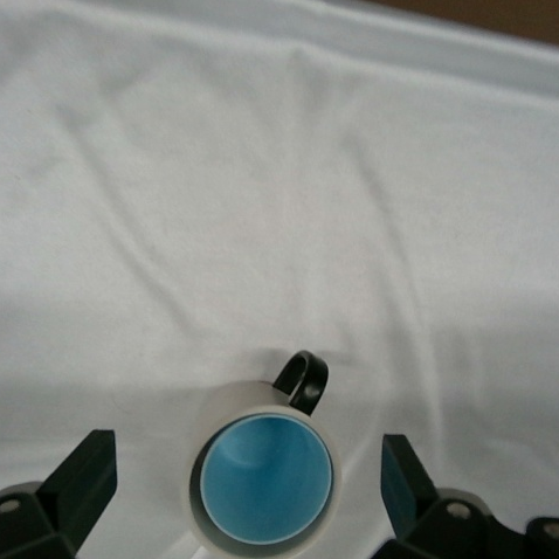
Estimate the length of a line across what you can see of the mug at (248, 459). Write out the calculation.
True size: about 8.3 cm
Edges: (186, 467), (335, 449)
Apparent size = sqrt((335 - 186)^2 + (467 - 449)^2) = 150 px
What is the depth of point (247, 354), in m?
0.332
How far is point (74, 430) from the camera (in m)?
0.315
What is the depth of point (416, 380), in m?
0.353
